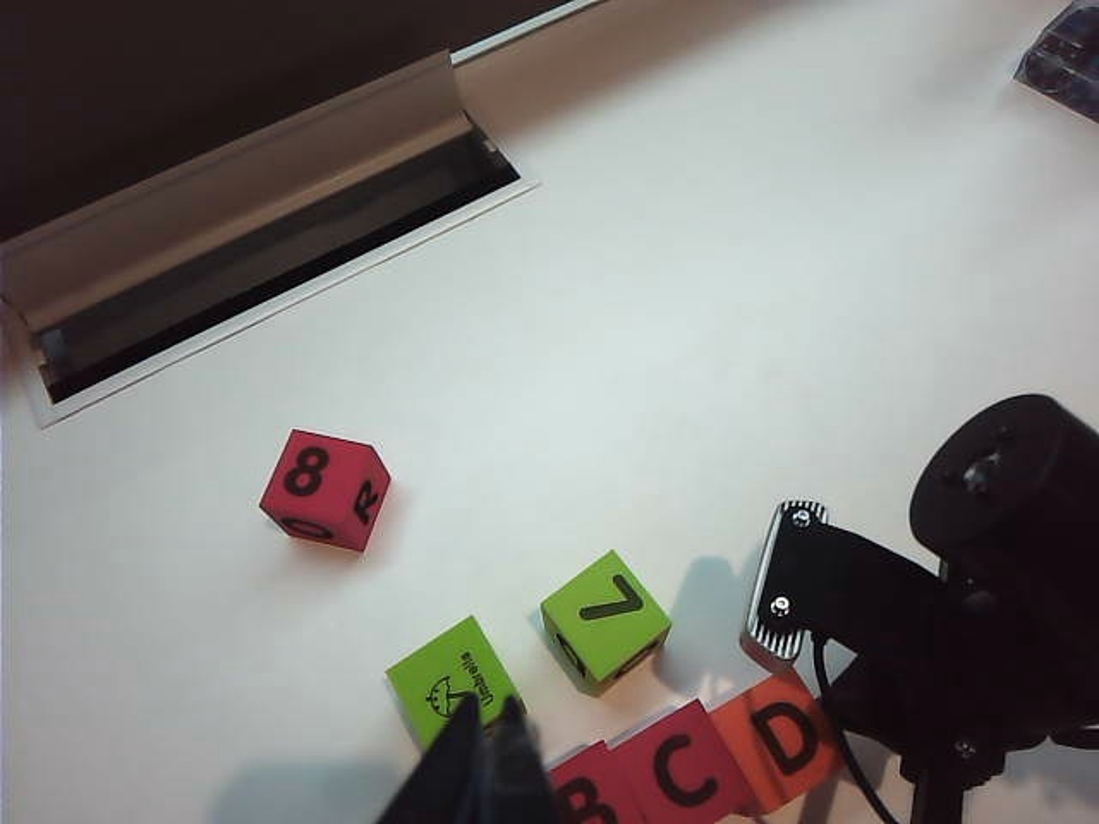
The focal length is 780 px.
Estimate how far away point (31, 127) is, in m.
0.51
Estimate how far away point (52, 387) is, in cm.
54.4
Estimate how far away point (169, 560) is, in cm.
48.3
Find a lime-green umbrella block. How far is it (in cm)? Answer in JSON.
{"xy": [452, 678], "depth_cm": 39.6}
